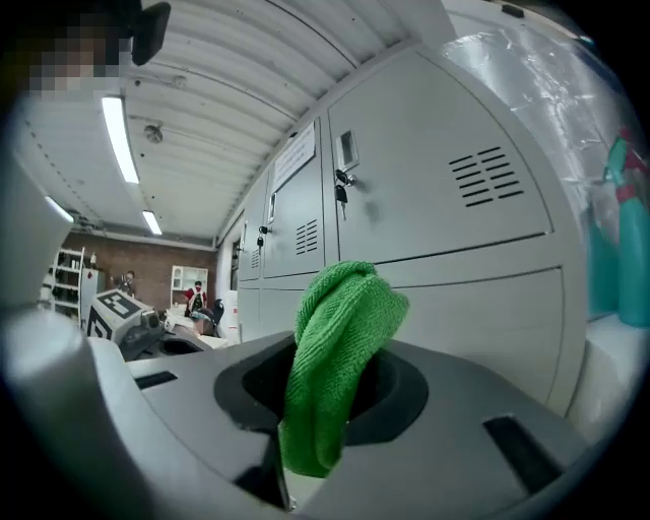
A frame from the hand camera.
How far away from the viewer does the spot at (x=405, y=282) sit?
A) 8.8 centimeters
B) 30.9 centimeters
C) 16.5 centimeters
C)
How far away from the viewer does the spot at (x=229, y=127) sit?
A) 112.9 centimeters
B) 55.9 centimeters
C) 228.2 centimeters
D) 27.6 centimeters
A)
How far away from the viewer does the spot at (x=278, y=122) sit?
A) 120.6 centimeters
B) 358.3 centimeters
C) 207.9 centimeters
A)
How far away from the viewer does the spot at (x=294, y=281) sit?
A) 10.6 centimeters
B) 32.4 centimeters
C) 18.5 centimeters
B)
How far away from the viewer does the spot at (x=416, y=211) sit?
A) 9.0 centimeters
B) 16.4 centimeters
B)
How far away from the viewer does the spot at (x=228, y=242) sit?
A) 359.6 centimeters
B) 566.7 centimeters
A)
